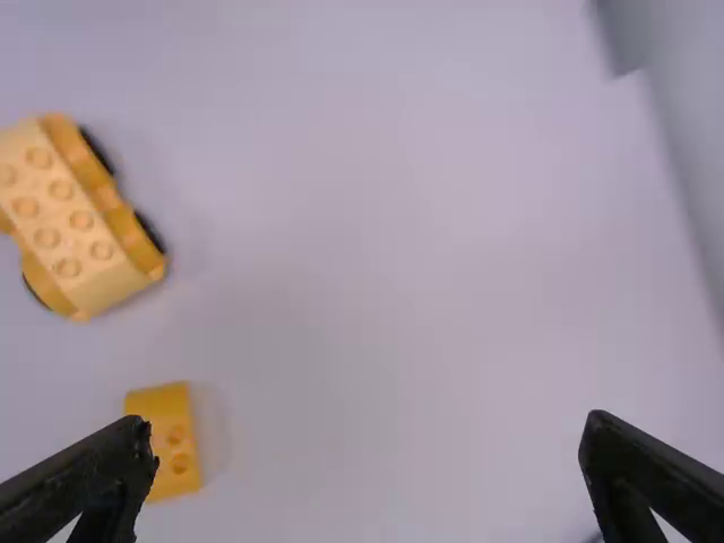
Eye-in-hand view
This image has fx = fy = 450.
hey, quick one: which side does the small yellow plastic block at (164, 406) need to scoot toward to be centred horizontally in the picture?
right
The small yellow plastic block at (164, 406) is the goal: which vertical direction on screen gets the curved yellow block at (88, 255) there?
down
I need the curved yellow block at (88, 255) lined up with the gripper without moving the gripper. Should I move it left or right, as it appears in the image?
right
